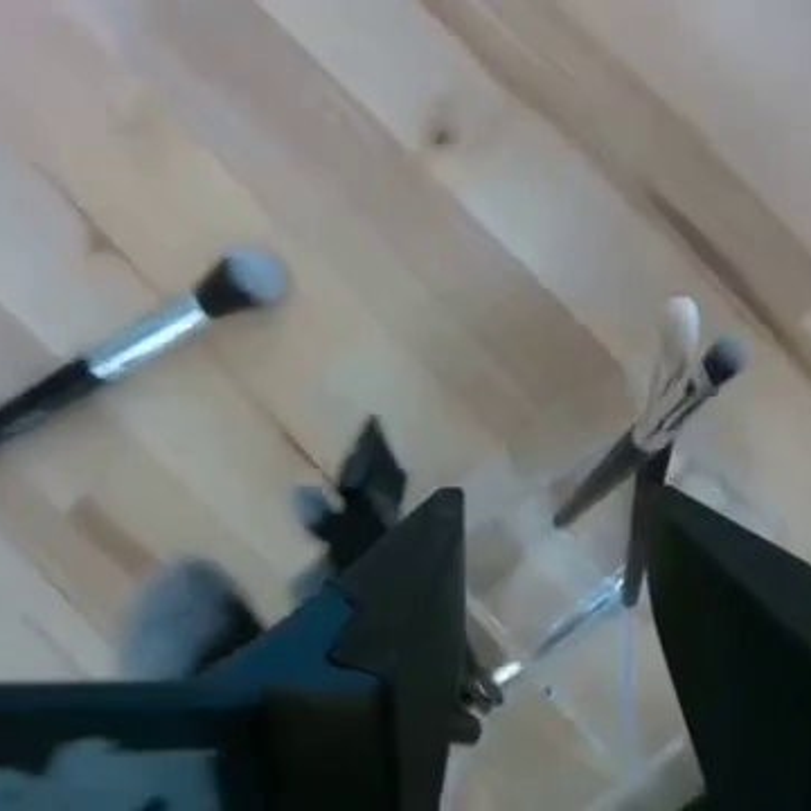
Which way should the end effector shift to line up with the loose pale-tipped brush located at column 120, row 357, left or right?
Left.
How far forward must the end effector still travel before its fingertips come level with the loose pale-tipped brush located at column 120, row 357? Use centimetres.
12.9 cm.
